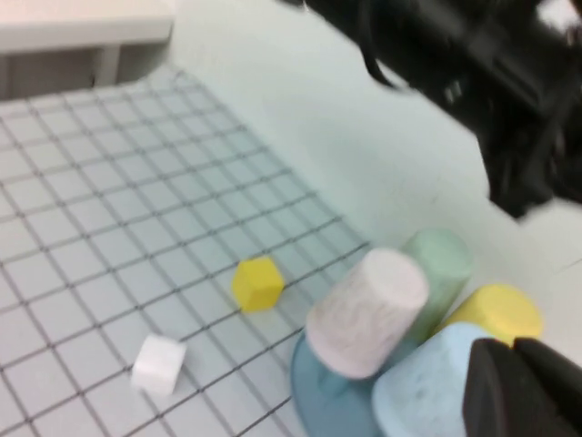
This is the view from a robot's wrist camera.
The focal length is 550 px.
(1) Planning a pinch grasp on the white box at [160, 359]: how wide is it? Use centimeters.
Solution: Just about 3.3 cm.
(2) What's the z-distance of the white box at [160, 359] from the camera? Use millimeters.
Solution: That's 419 mm.
